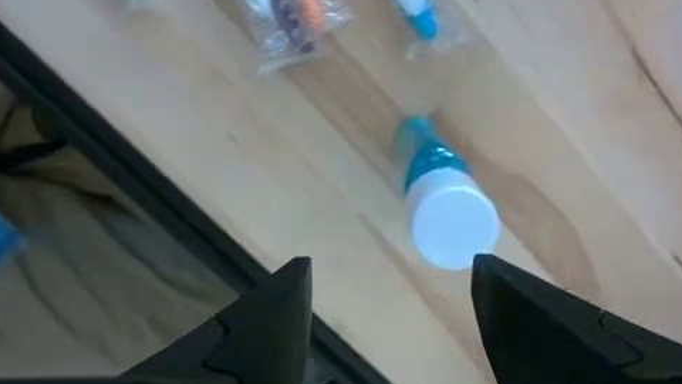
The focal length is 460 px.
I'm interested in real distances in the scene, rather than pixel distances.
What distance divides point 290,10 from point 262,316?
0.491 feet

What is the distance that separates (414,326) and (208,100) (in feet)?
0.51

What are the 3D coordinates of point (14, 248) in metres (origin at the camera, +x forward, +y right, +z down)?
(0.466, -0.324, 0.056)

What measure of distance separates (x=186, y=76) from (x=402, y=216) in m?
0.12

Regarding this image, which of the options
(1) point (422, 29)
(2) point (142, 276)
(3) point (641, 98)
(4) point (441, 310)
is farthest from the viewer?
(2) point (142, 276)

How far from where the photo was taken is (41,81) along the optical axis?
202mm

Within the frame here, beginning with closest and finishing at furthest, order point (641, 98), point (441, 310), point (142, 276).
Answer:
point (641, 98) → point (441, 310) → point (142, 276)

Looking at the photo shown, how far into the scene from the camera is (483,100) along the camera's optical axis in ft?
0.67

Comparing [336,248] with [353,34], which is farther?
[336,248]

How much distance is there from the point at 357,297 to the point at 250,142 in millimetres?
97

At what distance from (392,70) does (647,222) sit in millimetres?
149

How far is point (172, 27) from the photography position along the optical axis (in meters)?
0.19

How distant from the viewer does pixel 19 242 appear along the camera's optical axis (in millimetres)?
468

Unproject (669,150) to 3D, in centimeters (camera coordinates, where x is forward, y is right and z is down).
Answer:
(21.0, 15.4, -2.0)

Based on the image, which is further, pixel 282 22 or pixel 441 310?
pixel 441 310

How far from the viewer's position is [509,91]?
0.661 ft

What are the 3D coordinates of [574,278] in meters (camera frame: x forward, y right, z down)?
(0.235, 0.122, 0.045)

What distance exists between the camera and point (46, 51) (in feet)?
0.65

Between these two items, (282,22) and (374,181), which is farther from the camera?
(374,181)

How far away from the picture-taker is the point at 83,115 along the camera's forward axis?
20.6 cm

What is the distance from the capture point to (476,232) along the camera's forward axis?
0.409 feet

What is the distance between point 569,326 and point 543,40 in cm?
15.9

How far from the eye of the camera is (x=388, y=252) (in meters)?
0.23
